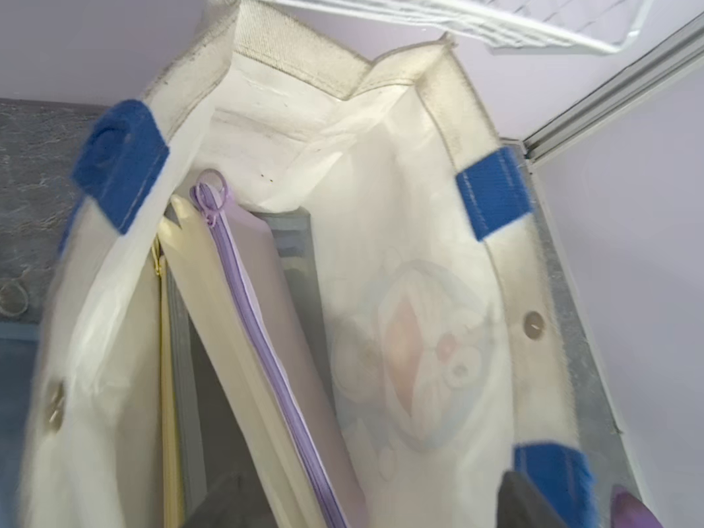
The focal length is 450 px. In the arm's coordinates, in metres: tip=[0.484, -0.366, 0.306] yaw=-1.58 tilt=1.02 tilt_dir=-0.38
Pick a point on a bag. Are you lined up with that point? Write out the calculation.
Bag: at (429, 429)
Where the gripper would land if it went straight down: (179, 487)
Offset right in the image ≈ 0.127 m
Offset up in the image ≈ 0.028 m
Image right, in the arm's axes = (cos(yaw), sin(yaw)) = (cos(-1.58), sin(-1.58)) = (-0.009, -1.000)
Image up, in the arm's axes = (-sin(yaw), cos(yaw)) = (1.000, -0.009)
Move = offset right × image right + offset up × image up = 0.127 × (-0.009, -1.000) + 0.028 × (1.000, -0.009) = (0.027, -0.127) m
New position = tip + move = (0.484, -0.366) + (0.027, -0.127) = (0.511, -0.493) m
Length of the move = √(0.027² + (-0.127)²) = 0.130 m
Lined up (within 0.02 m)? 0.130 ≥ 0.02, so no
